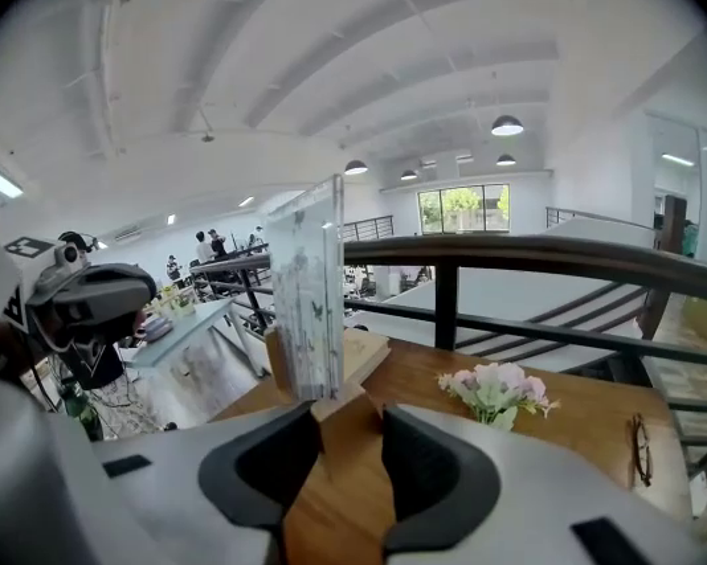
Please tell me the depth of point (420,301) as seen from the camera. 7 ft
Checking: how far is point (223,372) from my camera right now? 6 ft
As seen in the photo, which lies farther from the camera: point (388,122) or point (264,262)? point (388,122)
